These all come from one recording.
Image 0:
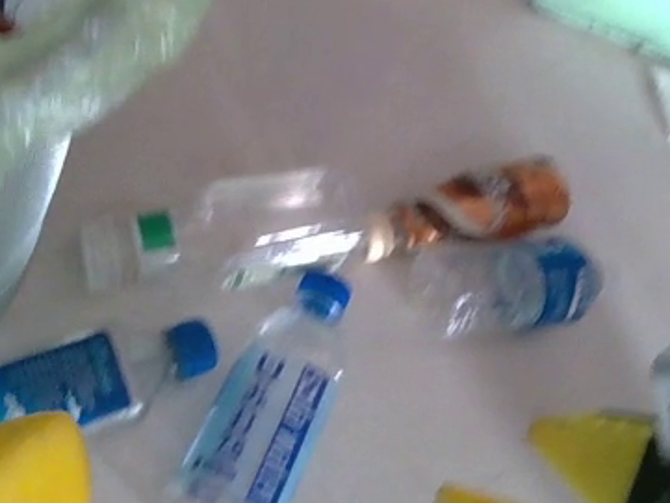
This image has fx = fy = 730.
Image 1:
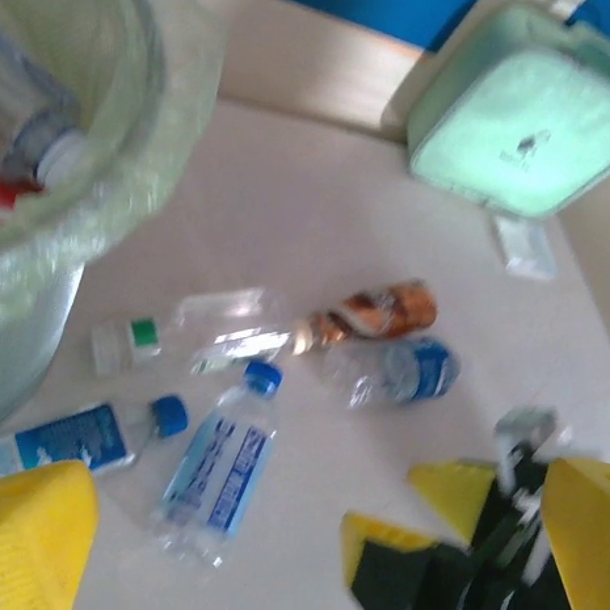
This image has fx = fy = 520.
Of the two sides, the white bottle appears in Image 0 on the right.
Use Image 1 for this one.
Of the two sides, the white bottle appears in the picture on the right.
